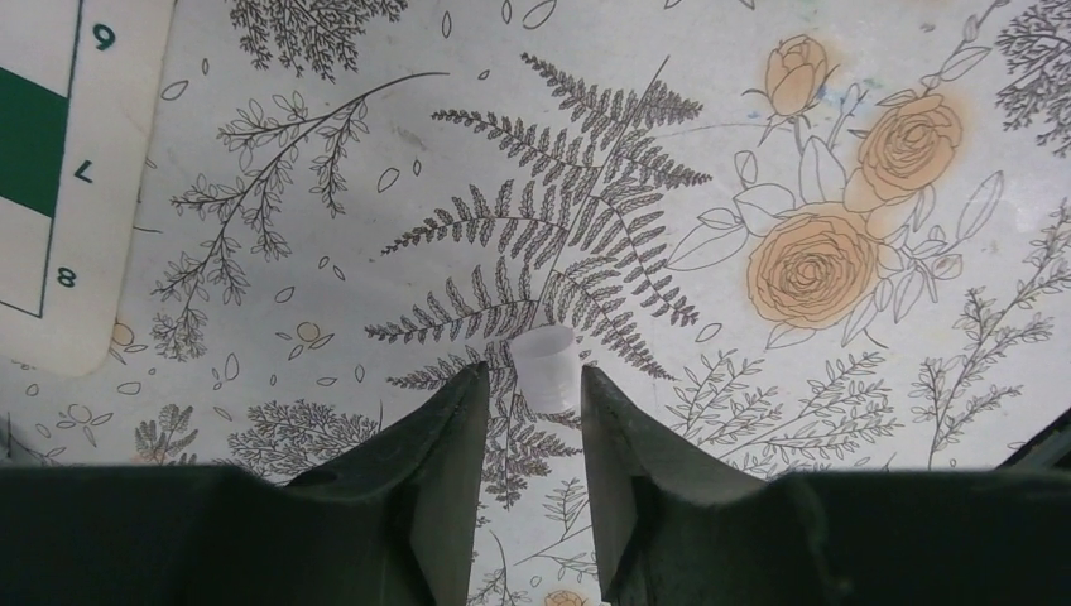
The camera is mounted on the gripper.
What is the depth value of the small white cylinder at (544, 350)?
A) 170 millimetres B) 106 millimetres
A) 170 millimetres
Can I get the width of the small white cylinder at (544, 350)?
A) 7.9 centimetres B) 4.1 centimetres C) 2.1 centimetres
C) 2.1 centimetres
